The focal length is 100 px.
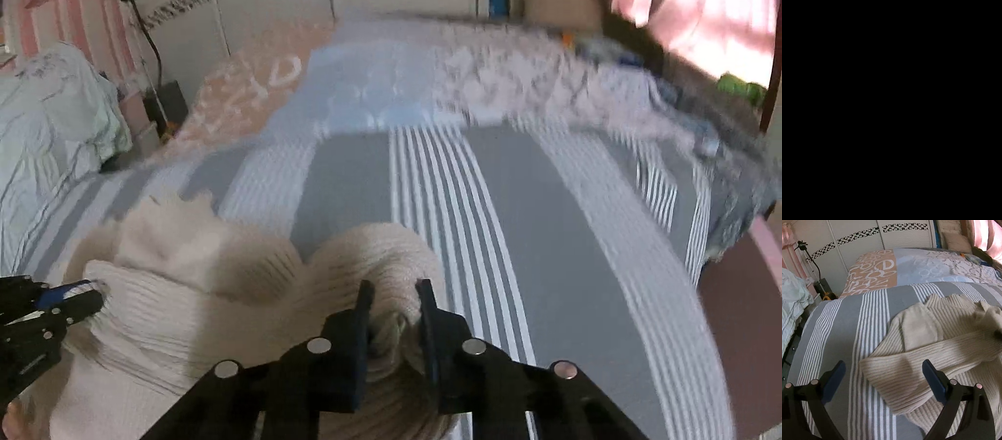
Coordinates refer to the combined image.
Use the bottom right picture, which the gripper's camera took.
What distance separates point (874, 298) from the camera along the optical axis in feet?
1.062

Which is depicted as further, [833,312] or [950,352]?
[833,312]

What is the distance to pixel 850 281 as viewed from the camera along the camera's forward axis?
0.989 m

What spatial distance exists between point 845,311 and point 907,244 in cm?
211.8

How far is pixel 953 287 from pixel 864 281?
32.12 inches

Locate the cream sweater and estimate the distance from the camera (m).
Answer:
(942, 338), 0.189 m

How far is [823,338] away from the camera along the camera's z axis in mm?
246

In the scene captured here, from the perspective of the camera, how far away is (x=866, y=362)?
16.1 cm

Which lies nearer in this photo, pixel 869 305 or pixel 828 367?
pixel 828 367

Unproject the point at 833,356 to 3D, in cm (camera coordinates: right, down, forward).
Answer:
(-13.3, 6.2, 20.6)

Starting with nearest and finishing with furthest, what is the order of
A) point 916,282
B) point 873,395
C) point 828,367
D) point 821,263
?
point 873,395 < point 828,367 < point 916,282 < point 821,263

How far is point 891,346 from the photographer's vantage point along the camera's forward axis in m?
0.198

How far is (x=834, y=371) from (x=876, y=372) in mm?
85

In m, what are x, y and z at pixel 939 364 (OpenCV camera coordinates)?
(0.083, 0.058, 0.159)

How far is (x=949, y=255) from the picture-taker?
1145mm

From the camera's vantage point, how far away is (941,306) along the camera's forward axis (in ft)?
0.789

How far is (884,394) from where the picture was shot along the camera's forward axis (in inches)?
5.24

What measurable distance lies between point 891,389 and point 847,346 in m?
0.139
